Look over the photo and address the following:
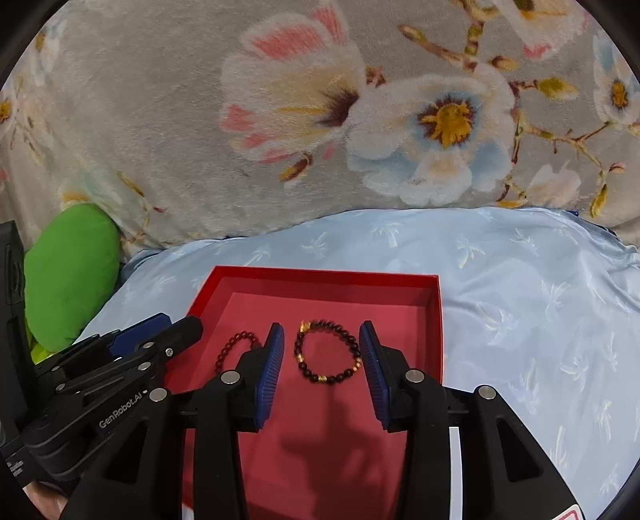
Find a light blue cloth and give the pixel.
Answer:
(540, 300)

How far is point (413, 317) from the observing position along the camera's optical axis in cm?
23.2

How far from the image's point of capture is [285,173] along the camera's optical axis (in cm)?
30.9

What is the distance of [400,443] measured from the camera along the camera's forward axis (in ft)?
0.509

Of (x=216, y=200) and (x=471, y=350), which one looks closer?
(x=471, y=350)

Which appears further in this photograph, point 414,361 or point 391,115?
point 391,115

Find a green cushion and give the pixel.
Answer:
[68, 272]

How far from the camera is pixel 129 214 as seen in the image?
38.1 centimetres

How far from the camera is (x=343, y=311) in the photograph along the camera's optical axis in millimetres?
255

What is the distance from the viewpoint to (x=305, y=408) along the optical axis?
19.4 cm

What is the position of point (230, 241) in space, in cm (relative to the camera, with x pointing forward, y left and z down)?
(40.2, 15.6, -4.8)

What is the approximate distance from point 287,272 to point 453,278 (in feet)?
0.560

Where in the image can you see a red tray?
(320,276)

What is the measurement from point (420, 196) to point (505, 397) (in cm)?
27.4

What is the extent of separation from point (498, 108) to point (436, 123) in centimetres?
8.3

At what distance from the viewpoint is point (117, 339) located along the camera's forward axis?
0.124m

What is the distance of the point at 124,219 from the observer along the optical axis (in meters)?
0.395

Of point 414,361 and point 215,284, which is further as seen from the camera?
point 215,284

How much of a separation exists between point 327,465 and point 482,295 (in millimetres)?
215

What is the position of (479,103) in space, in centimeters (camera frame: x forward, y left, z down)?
(18.5, -17.3, -18.2)
